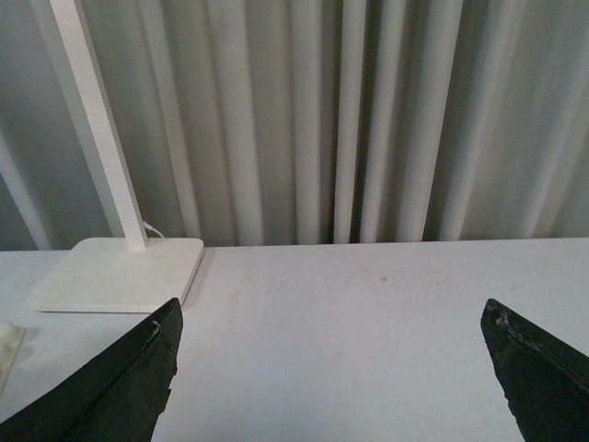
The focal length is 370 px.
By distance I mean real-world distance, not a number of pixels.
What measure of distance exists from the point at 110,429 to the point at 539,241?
0.73 meters

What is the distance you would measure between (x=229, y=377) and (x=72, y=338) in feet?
0.70

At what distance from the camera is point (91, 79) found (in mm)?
434

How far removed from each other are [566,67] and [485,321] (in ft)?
1.95

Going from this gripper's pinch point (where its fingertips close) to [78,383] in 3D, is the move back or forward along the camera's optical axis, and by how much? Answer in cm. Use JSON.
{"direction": "back", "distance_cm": 3.3}

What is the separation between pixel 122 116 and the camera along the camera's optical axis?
1.881ft

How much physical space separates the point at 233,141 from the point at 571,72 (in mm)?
499

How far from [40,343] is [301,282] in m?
0.34

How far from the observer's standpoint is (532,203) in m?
0.62

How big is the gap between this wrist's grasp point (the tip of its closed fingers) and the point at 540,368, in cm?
5.1

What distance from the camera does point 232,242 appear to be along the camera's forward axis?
0.70 m

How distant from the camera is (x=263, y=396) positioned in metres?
0.38

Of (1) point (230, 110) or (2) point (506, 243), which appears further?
(2) point (506, 243)

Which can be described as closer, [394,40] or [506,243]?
[394,40]

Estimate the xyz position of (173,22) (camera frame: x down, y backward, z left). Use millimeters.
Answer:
(-278, -497, 166)

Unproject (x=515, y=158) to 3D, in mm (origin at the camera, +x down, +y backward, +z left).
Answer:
(-113, -618, -376)

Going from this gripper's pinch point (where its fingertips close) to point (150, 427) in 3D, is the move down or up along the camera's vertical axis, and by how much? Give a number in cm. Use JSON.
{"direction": "down", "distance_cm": 2.4}

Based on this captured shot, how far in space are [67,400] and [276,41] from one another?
53.6 centimetres

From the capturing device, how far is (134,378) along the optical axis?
75 millimetres

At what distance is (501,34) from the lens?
1.571ft

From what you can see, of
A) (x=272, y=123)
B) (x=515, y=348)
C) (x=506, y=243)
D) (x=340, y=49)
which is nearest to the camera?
(x=515, y=348)

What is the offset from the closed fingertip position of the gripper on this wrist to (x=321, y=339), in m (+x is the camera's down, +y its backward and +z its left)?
(0.116, -0.344, -0.025)

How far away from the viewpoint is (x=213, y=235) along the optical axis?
69.1 centimetres

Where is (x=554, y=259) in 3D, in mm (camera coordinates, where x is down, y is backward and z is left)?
(54, -585, -419)

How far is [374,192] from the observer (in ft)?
1.97

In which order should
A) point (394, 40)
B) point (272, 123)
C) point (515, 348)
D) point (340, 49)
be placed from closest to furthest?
point (515, 348)
point (394, 40)
point (340, 49)
point (272, 123)
